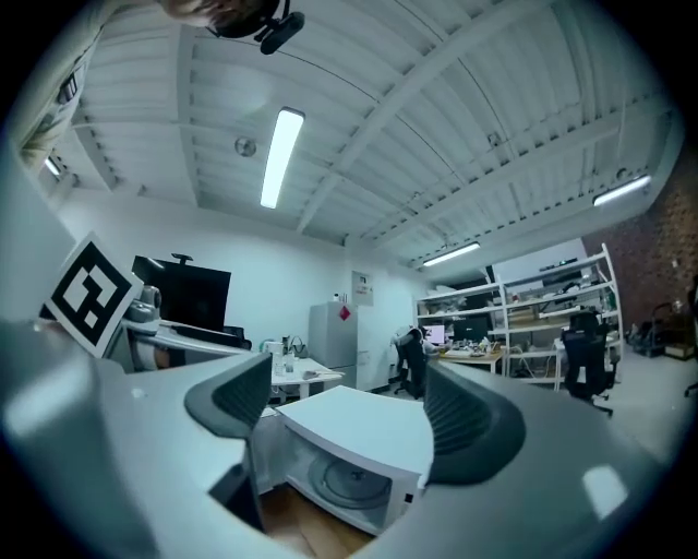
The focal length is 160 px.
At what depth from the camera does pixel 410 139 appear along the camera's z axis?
1556 mm

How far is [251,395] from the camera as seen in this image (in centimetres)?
6.0

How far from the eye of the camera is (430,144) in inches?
62.45

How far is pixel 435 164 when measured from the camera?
1.827 metres

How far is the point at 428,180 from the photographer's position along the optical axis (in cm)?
209.0

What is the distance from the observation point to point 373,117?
126.5 centimetres

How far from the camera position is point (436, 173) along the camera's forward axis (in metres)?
1.950

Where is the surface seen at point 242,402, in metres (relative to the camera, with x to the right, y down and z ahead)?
(-0.047, 0.058, 0.054)

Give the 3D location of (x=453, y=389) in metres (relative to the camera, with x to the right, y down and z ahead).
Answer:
(0.045, 0.052, 0.056)

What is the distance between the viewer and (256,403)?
0.207 ft

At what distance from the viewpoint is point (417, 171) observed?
197.3cm
